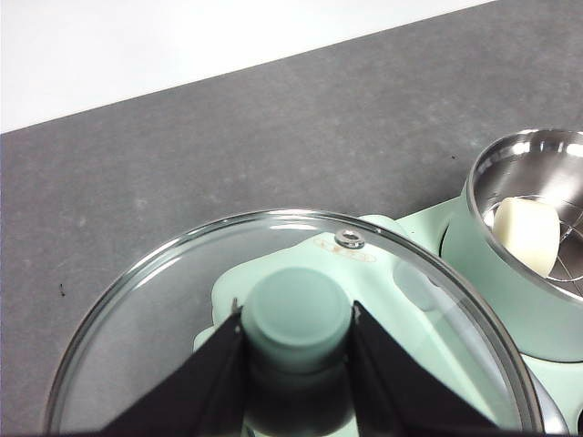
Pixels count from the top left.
The surface at (197, 159) and the plain bun near (526, 235): distance? Answer in centimetres. Number only.
=> 37.1
Can you tell how far the plain bun near (526, 235) is from the camera? Answer in centimetres. Number only.
=> 29.2
am i right that the surface at (138, 89) is further from camera than the steamer near (474, 246)
Write 1 for yes and 0 for no.
=> 1
Depth to the surface at (505, 420), please. Answer in centimetres. Number only.
=> 14.2
Which of the surface at (390, 284) and the surface at (6, 194) is at the greater distance from the camera?
=> surface at (6, 194)
Could you estimate how far the surface at (505, 119) is from the camera? Answer in centimetres. Number only.
=> 55.0
Let me know the depth of the surface at (116, 19). Answer in centimetres. Number only.
=> 50.2
